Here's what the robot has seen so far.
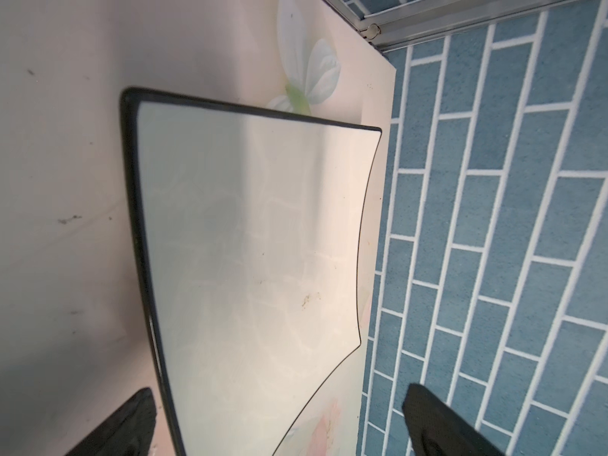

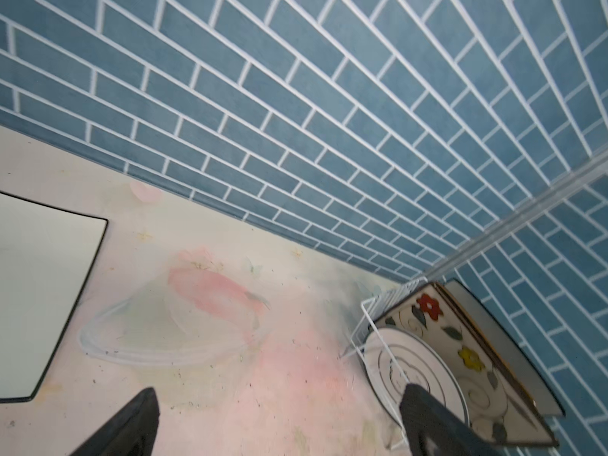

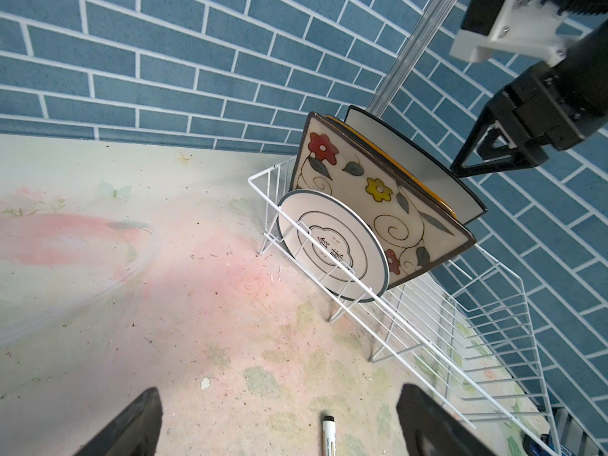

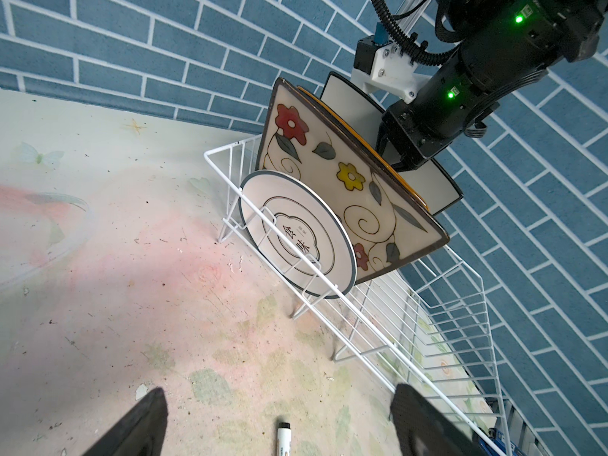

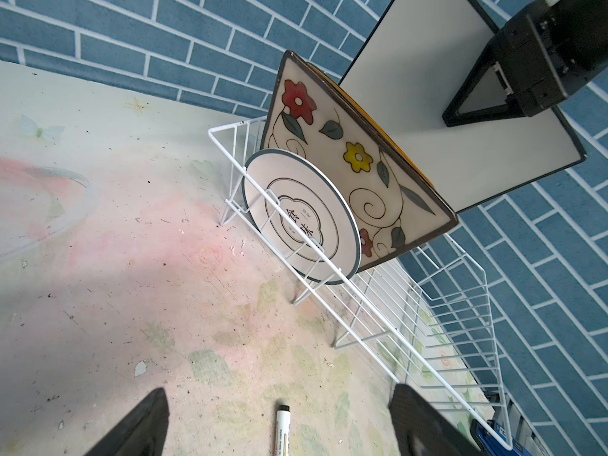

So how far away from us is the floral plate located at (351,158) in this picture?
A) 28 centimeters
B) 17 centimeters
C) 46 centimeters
A)

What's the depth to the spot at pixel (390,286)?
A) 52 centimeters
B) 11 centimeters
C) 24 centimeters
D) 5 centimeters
A)

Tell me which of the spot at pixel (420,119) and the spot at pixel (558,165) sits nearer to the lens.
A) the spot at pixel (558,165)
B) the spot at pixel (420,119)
A)

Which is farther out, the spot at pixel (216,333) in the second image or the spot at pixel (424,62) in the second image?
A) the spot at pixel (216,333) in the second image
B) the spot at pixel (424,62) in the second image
B)

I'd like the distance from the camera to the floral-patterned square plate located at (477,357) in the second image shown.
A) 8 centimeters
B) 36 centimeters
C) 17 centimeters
B)

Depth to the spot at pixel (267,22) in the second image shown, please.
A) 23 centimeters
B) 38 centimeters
B)

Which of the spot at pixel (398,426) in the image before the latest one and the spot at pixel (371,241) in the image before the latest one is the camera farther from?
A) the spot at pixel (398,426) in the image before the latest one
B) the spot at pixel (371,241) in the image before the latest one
B)

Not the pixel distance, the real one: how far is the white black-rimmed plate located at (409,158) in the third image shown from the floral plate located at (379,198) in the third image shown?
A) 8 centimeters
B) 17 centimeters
A)

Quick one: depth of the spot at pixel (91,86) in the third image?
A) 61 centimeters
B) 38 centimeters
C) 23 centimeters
B)

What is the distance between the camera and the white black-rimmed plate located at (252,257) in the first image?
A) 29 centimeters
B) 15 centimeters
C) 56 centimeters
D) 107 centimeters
B)

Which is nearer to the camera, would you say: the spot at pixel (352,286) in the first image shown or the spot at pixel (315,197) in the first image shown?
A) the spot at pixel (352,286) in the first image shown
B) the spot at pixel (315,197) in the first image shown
B)

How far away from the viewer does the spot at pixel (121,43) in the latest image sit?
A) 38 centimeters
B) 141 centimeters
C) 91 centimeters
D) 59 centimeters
A)

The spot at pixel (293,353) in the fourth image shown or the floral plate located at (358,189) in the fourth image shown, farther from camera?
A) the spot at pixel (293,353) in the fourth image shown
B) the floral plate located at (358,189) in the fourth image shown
A)

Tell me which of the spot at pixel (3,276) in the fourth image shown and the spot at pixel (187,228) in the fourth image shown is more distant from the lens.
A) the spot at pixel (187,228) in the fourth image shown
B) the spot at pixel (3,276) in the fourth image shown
A)

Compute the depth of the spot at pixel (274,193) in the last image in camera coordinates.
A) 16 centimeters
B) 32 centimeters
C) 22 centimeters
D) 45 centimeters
B)

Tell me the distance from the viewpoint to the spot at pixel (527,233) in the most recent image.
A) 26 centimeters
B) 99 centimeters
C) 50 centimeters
C)

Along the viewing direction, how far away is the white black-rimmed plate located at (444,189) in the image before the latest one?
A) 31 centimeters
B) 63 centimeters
A)

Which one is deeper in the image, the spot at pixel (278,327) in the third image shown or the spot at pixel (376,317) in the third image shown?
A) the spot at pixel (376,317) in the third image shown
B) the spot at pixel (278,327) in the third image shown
A)

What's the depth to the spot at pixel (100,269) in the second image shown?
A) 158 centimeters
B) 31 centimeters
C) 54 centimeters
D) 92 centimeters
B)

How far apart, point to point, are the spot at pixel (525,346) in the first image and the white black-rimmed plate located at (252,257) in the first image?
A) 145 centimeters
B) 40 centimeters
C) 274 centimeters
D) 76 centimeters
B)

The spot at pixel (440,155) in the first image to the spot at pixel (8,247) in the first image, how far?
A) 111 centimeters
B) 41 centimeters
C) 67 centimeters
B)

